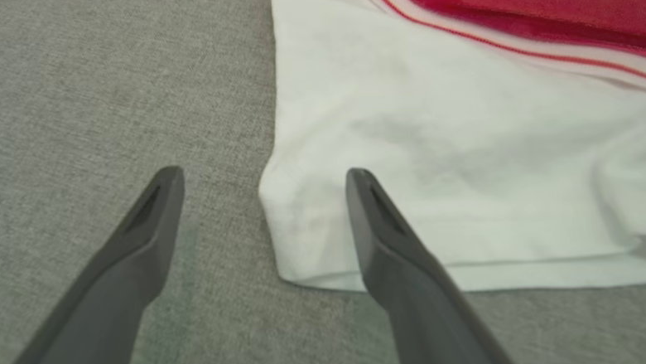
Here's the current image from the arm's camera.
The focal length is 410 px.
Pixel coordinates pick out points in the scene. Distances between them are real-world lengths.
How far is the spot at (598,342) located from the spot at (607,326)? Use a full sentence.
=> The distance from the spot at (598,342) to the spot at (607,326) is 0.6 cm.
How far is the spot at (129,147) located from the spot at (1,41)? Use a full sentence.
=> The distance from the spot at (129,147) to the spot at (1,41) is 8.6 cm.
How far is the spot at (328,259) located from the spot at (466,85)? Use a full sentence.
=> The distance from the spot at (328,259) to the spot at (466,85) is 6.8 cm.
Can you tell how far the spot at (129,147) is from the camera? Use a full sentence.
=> The camera is separated from the spot at (129,147) by 12.8 cm.
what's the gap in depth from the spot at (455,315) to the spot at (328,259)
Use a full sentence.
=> Subtracting the depth of the spot at (455,315) from that of the spot at (328,259) gives 4.3 cm.
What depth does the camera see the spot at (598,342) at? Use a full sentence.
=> The spot at (598,342) sits 11.9 cm from the camera.
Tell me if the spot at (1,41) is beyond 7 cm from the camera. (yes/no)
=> Yes
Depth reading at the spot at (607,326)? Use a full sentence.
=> Measured from the camera, the spot at (607,326) is 12.1 cm away.
